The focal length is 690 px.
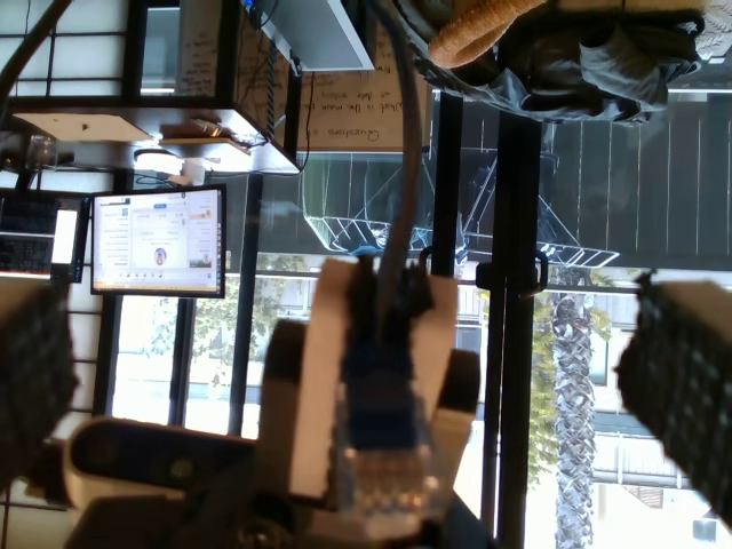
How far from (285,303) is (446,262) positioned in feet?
2.387

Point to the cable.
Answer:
(407, 172)

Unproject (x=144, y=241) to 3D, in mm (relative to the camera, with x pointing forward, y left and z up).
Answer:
(2073, 648, 111)

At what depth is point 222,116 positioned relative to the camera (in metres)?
1.617

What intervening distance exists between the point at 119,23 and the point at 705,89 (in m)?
2.358

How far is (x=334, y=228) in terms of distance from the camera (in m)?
2.978

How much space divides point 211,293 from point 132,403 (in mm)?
998

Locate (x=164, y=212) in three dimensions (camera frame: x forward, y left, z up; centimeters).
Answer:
(203.9, 58.1, 19.6)

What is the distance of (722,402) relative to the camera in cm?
11.0

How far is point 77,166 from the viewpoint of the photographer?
2182 mm

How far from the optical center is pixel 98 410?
2646mm

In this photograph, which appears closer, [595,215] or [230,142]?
[230,142]

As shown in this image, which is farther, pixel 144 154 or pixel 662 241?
pixel 662 241

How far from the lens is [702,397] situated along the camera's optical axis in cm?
11.5

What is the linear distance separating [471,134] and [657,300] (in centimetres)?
285.8

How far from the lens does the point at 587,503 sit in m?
2.892

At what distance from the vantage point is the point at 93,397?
2648 mm
